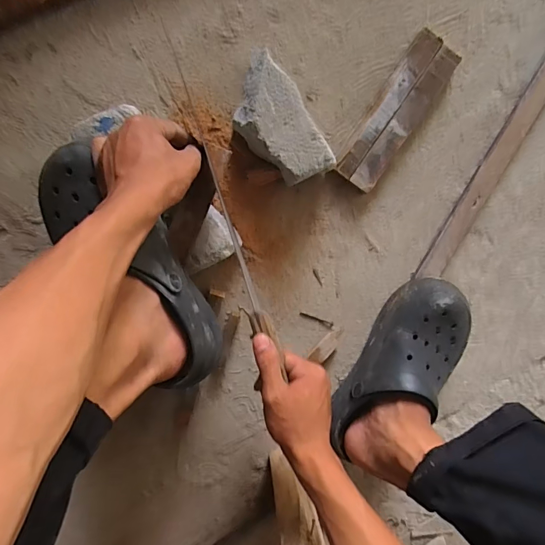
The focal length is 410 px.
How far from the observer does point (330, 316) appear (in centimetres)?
57.0

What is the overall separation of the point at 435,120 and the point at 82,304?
49.7 centimetres

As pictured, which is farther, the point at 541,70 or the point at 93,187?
the point at 541,70

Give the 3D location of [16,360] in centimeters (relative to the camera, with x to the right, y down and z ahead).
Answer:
(-12.5, 4.3, 19.8)

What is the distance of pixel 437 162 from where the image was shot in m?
0.550

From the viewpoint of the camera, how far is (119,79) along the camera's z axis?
1.664 feet

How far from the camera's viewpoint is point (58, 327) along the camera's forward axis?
221 millimetres

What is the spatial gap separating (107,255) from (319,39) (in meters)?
0.412

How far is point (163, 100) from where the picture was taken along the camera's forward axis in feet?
1.689

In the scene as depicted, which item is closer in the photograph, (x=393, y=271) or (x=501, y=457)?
(x=501, y=457)

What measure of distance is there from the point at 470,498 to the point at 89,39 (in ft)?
2.192

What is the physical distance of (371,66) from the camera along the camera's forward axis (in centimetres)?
52.2

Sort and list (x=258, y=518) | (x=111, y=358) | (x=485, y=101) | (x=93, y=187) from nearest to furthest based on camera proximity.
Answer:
(x=111, y=358) → (x=93, y=187) → (x=485, y=101) → (x=258, y=518)

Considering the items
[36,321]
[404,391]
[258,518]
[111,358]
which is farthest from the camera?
[258,518]

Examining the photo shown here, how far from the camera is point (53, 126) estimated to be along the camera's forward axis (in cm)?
50.9

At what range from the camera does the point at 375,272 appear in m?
0.565

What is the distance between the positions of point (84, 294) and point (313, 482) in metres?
0.259

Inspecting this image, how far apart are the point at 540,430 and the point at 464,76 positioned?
43.9cm

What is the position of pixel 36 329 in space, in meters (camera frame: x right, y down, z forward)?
(-0.124, 0.030, 0.213)

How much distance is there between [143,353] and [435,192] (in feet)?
1.411

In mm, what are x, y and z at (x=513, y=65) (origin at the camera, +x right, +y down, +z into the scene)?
(319, -274, 535)

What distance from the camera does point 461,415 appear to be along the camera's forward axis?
60.8 cm

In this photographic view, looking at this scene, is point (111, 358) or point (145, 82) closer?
point (111, 358)
